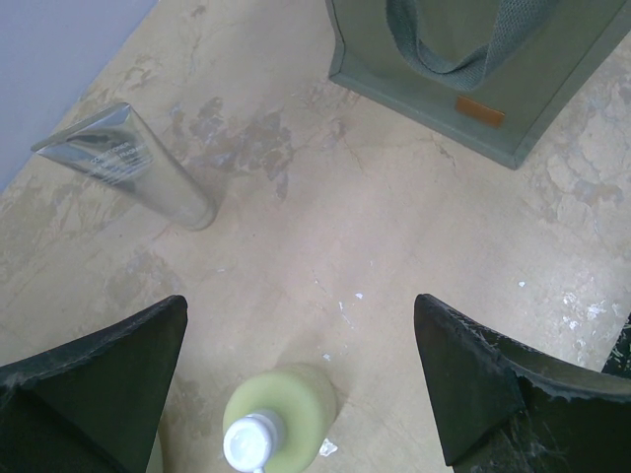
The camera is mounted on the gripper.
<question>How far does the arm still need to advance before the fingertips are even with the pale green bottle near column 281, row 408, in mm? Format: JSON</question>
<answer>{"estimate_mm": 12}</answer>
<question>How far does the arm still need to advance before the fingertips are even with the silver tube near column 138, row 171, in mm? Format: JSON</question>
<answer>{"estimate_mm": 179}</answer>
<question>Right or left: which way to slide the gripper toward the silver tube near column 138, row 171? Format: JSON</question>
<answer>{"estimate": "left"}</answer>
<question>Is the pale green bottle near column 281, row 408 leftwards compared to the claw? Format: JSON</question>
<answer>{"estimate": true}</answer>
